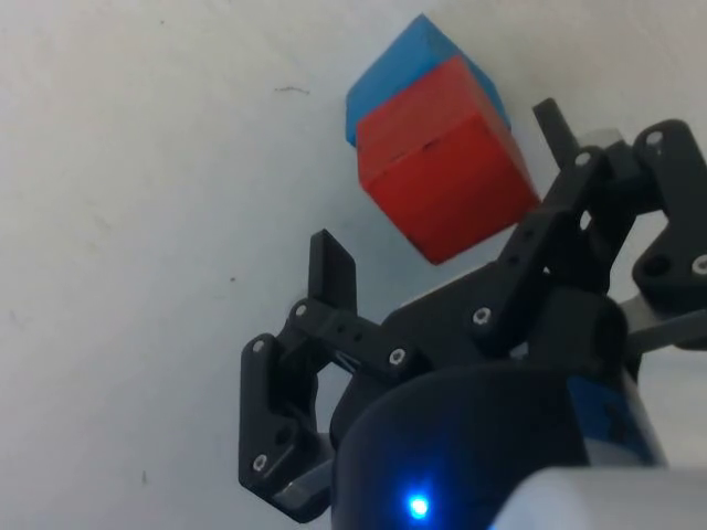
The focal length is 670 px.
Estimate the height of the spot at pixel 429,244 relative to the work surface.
100 mm
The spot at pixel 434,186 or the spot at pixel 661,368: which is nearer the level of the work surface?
The spot at pixel 661,368
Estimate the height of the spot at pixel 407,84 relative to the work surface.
50 mm
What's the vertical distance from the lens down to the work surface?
304 mm
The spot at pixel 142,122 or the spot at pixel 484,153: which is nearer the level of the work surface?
The spot at pixel 142,122
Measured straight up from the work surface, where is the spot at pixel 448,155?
101 mm
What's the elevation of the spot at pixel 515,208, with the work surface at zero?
100 mm
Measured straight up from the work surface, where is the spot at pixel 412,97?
64 mm
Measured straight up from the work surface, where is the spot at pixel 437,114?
87 mm
